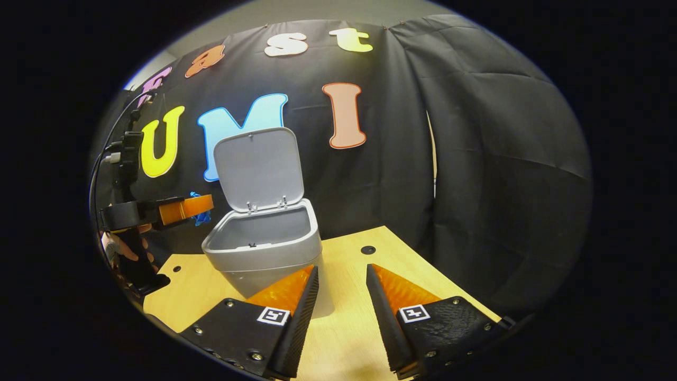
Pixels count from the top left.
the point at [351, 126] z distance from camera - 56.7 cm.
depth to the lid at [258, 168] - 32.9 cm.
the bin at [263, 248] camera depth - 20.4 cm.
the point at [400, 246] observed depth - 56.5 cm.
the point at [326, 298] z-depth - 29.2 cm.
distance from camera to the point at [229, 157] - 30.0 cm.
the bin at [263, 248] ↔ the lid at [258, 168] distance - 20.5 cm.
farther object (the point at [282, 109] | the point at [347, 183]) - The point at [347, 183].
